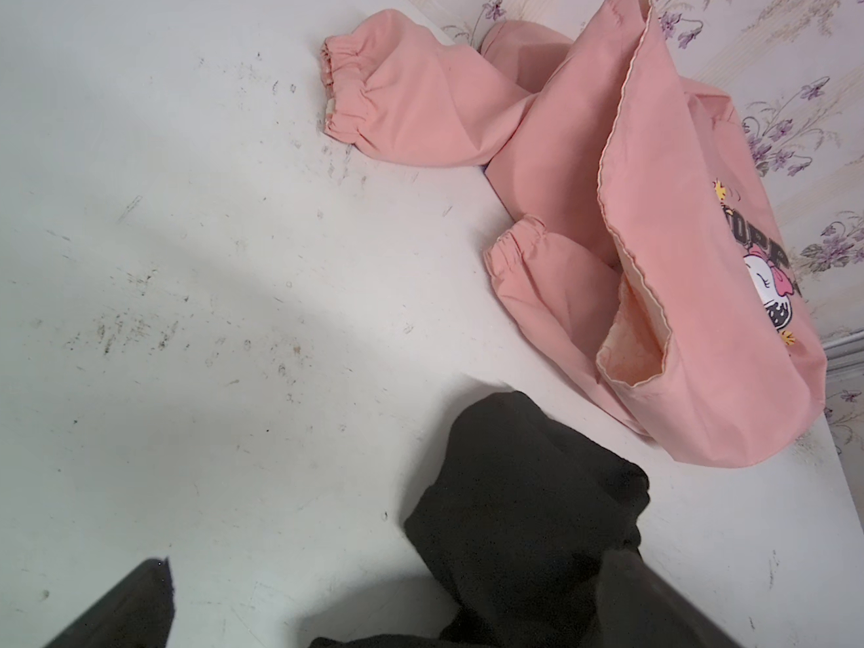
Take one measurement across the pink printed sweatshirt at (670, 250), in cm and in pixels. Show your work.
Actual size ≈ 42.9 cm
Edges: (476, 51), (823, 407)
Size in pixels = sqrt((823 - 476)^2 + (407 - 51)^2) = 497 px
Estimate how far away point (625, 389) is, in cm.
28.4
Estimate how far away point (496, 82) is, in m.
0.383
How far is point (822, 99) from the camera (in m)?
0.498
